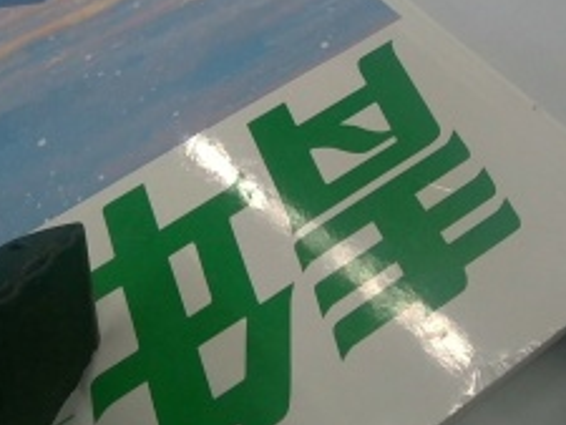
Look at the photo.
The camera sees point column 74, row 137 at a depth of 0.12 m.
As the crow flies, point column 217, row 144 to point column 504, row 272 is 0.06 m.
The image puts point column 109, row 295 at a depth of 0.10 m.
Along the camera's viewing axis, point column 217, row 144 is 0.11 m out.
From where the picture was taken, point column 516, row 247 is about 0.09 m away.
From the camera's viewpoint, the farther of point column 252, row 33 and point column 504, row 272 is point column 252, row 33.
As the crow flies, point column 144, row 335 to point column 252, row 33 is 0.08 m.
